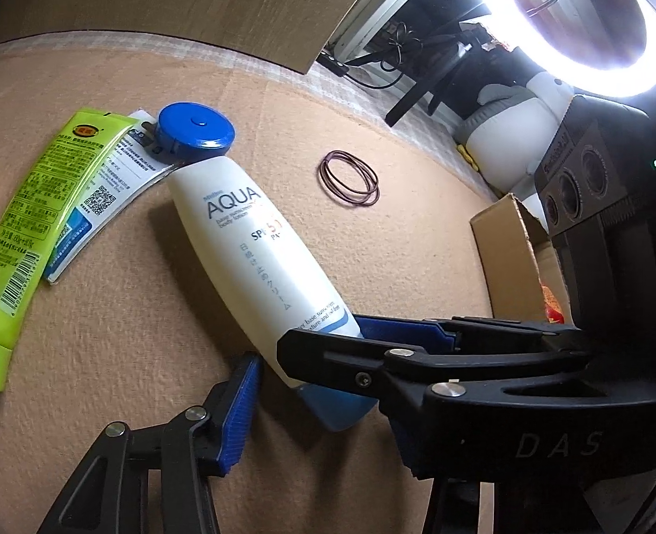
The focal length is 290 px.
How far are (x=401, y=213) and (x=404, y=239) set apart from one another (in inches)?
1.04

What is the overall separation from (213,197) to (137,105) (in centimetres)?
11.1

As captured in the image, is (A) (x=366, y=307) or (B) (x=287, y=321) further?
(A) (x=366, y=307)

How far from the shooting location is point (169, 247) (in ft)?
0.395

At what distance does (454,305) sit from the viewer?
226 millimetres

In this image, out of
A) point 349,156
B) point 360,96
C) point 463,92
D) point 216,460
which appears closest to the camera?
point 216,460

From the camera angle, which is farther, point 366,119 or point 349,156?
point 366,119

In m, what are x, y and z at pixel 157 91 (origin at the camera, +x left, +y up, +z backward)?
(0.120, 0.129, -0.149)

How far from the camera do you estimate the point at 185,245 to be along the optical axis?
126 millimetres

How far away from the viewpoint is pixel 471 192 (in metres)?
0.361

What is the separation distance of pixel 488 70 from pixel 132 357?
59.2 cm

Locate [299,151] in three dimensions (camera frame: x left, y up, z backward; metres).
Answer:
(0.021, 0.084, -0.196)

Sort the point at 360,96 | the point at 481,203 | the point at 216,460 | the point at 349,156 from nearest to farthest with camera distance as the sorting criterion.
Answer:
the point at 216,460 → the point at 349,156 → the point at 360,96 → the point at 481,203

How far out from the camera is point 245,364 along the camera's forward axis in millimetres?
107

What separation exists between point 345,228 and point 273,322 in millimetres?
97

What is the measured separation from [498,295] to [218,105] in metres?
0.309

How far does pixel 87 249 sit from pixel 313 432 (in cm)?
13.9

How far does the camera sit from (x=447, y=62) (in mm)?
261

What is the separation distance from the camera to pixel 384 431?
5.61 inches

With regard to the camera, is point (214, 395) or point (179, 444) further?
point (214, 395)

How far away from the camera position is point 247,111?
186mm

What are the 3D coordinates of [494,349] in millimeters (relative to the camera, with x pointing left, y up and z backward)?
(-78, -38, -114)

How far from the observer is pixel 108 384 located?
0.083m
